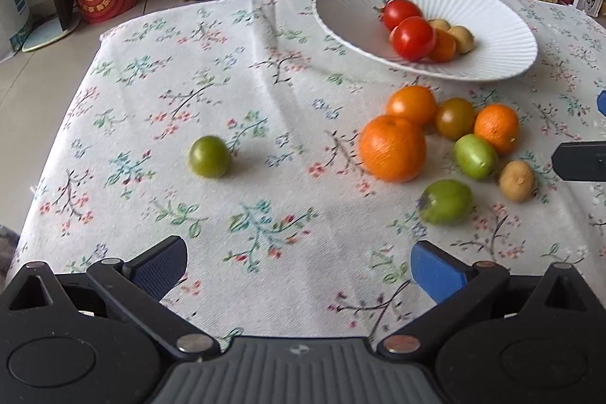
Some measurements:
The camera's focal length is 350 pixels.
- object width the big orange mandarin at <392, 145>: 42 mm
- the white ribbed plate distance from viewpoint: 269 mm
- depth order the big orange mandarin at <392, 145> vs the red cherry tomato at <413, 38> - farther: the red cherry tomato
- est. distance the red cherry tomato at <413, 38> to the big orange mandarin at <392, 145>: 107 mm
